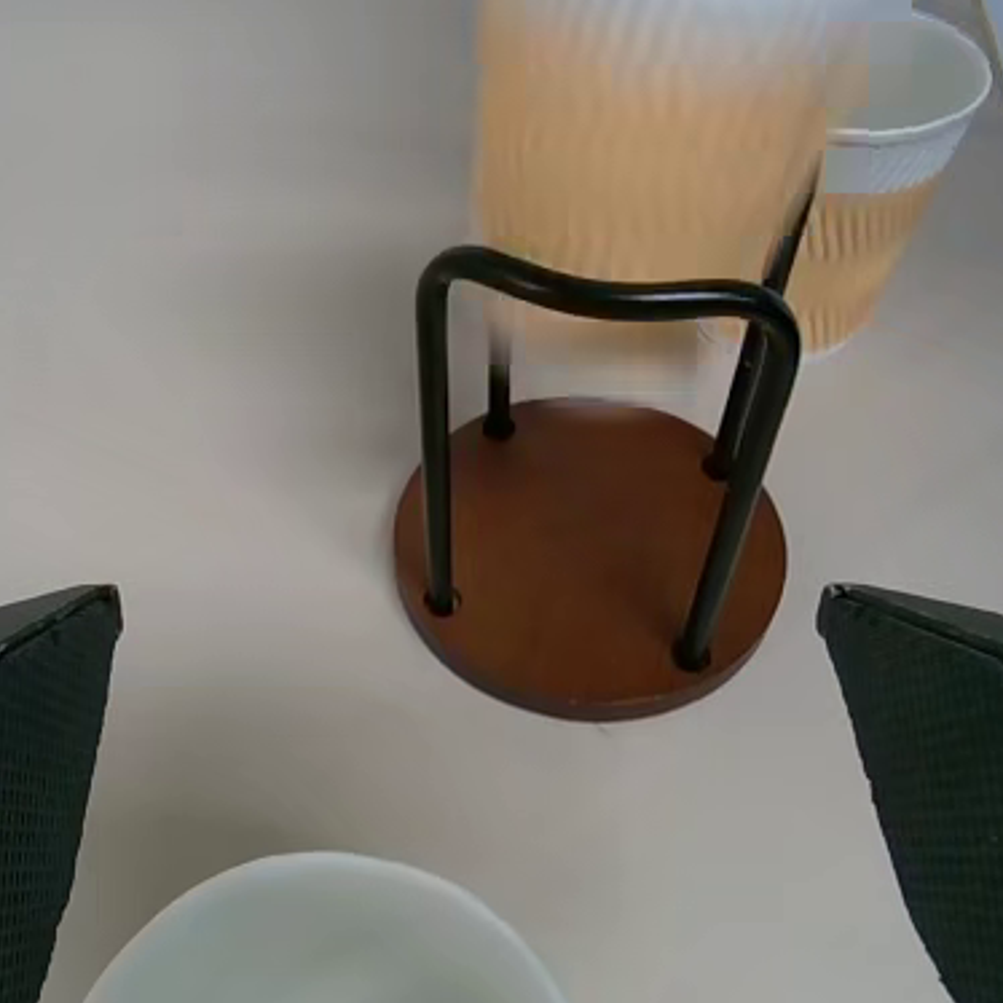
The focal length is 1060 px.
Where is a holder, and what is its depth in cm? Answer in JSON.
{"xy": [588, 502], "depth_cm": 29.3}
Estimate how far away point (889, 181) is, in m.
0.27
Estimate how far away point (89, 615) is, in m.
0.10
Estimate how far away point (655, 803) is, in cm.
25.0
